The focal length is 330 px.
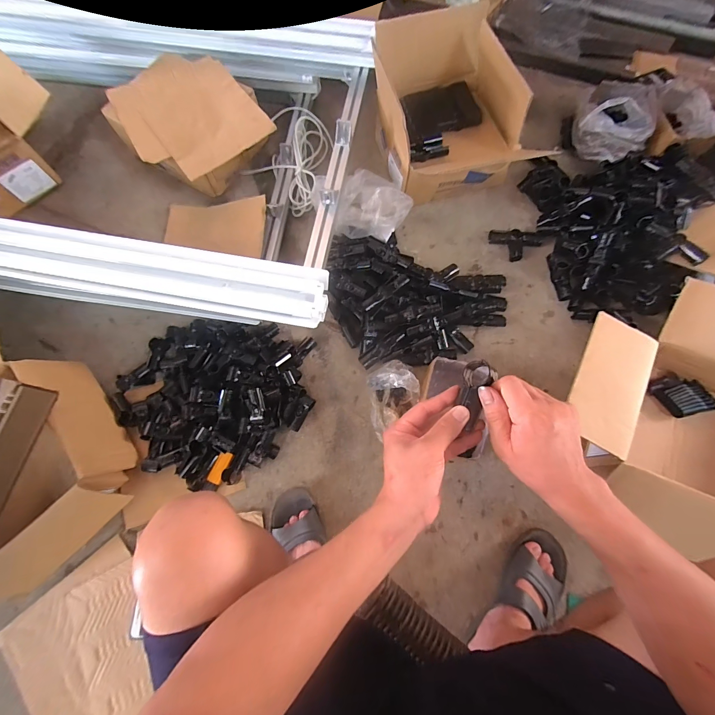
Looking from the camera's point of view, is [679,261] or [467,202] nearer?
[679,261]

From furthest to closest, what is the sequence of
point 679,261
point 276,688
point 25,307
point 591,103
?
point 591,103 → point 25,307 → point 679,261 → point 276,688

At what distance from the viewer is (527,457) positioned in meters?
0.33

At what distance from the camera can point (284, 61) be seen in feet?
3.25

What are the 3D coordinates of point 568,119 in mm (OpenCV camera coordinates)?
(666, -748, 1052)

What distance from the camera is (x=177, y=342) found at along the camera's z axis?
807mm

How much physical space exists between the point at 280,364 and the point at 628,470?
703 mm

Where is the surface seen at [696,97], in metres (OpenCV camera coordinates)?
(1.019, -0.782, 1.003)

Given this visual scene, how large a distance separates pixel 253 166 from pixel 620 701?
1.31m

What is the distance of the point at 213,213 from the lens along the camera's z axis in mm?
893

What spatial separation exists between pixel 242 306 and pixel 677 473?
37.58 inches

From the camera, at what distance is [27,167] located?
94.7cm

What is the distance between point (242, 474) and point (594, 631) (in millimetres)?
637

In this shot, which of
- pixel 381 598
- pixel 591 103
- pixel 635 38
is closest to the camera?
pixel 381 598

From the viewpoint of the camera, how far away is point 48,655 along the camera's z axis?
65.9 centimetres

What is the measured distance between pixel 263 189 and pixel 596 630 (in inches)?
45.71

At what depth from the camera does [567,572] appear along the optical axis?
678 mm

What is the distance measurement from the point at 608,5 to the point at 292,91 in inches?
47.50

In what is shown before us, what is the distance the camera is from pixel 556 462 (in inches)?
12.89

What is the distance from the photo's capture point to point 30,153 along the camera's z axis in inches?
37.23

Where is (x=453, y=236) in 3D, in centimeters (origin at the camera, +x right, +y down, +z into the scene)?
(26.6, -33.6, 92.5)

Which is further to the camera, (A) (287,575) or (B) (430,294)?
(B) (430,294)

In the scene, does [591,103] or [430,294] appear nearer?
[430,294]
